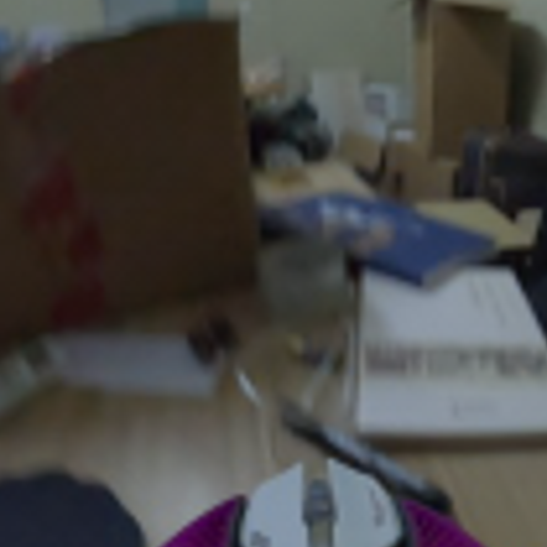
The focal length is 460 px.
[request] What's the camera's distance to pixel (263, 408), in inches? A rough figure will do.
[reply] 14 inches.
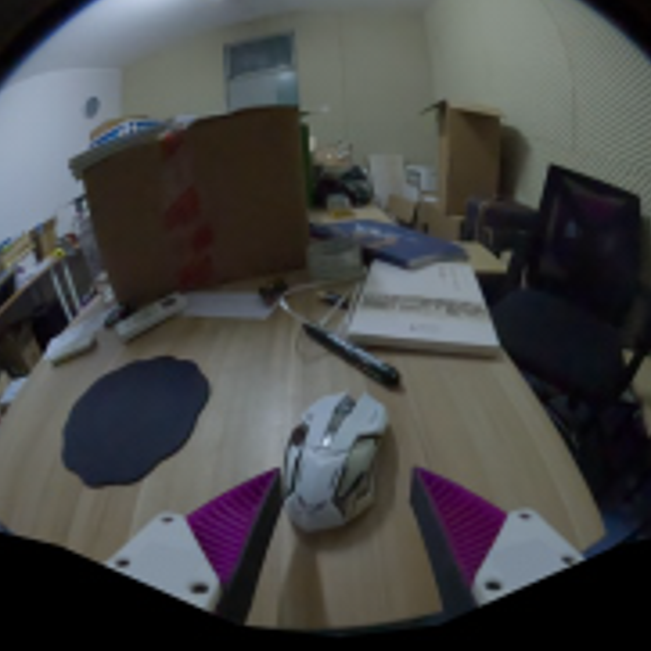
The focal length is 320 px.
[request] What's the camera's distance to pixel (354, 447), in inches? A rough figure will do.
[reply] 8 inches.
